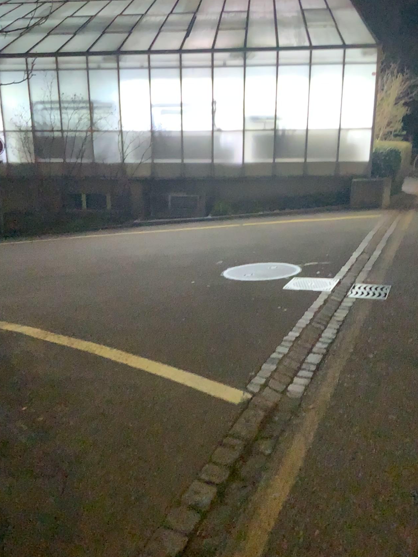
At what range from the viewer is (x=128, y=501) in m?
2.27

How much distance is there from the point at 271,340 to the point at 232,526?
208 centimetres

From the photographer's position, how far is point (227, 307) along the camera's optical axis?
194 inches

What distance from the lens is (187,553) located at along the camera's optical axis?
2010 mm

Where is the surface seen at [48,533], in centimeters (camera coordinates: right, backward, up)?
(-63, -208, -100)

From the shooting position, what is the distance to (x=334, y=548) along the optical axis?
2.01 m

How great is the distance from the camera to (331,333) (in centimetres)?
430

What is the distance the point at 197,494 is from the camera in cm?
234

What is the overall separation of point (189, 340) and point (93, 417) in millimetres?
1366

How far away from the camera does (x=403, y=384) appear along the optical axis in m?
3.36

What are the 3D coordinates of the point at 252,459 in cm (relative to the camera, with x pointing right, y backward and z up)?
(21, -261, -89)

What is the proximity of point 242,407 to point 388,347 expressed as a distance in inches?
58.2

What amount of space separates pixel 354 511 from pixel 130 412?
133 centimetres

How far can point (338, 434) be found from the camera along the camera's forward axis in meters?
2.81

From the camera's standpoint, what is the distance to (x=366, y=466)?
252 cm

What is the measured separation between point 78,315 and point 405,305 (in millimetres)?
3019

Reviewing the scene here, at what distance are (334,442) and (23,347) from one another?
2529 mm

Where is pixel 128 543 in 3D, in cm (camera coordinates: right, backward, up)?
(-31, -204, -102)
